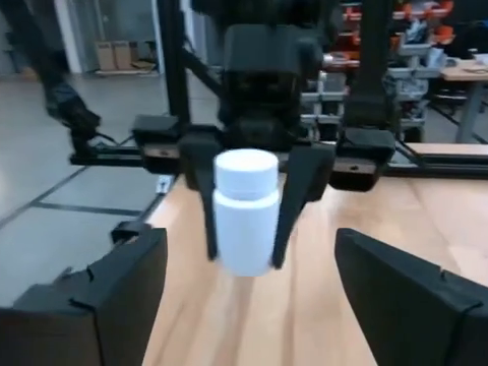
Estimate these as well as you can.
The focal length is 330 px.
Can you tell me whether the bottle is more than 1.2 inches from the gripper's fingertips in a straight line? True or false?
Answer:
True.
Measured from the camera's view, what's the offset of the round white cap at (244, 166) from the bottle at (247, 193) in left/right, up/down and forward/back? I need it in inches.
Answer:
Left: 0.1 inches / up: 0.6 inches / forward: 0.0 inches.
